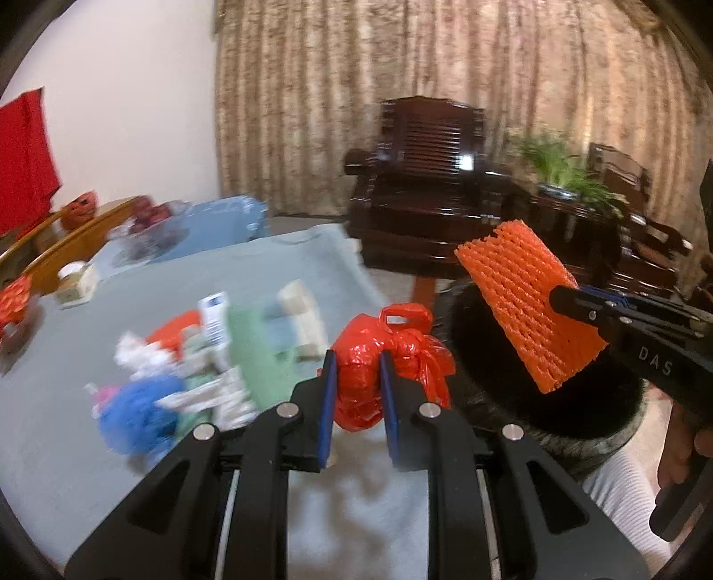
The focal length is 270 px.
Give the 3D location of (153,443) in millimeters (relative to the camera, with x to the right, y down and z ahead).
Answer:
(-177, 130, 158)

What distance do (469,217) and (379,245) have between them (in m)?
0.485

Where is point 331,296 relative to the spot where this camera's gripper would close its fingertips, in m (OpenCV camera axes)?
(-0.039, -0.030, 0.258)

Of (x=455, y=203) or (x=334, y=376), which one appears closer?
(x=334, y=376)

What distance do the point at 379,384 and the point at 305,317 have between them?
202mm

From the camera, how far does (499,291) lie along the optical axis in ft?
0.553

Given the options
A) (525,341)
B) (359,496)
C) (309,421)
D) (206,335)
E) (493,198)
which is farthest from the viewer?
(493,198)

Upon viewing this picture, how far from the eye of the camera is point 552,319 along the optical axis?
144 millimetres

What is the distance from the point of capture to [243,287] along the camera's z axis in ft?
1.376

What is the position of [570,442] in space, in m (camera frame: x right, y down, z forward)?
(0.186, 0.132, 0.159)

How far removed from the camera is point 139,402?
0.150 metres

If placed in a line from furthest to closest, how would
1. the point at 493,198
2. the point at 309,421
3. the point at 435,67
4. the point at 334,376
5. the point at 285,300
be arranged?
the point at 435,67 → the point at 493,198 → the point at 285,300 → the point at 334,376 → the point at 309,421

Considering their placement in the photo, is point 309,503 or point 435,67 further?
point 435,67

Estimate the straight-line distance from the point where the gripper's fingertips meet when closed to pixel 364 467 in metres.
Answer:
0.127

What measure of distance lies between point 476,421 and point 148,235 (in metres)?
0.729

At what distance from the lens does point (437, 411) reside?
0.075 meters

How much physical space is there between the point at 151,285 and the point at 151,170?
1.733 metres

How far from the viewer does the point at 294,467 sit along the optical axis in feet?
0.210

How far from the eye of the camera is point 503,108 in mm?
1414

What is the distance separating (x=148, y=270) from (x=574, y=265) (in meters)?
2.018

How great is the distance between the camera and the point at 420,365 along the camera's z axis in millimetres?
128

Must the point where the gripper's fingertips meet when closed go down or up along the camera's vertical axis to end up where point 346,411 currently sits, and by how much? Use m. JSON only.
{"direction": "down", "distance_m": 0.020}

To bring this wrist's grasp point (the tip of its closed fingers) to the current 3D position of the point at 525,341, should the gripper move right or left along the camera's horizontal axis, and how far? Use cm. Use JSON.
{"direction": "right", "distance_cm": 10.4}

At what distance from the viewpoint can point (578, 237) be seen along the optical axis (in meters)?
1.534

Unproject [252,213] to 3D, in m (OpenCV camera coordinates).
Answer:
(-0.409, -0.306, 0.974)

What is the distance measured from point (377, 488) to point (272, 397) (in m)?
0.113
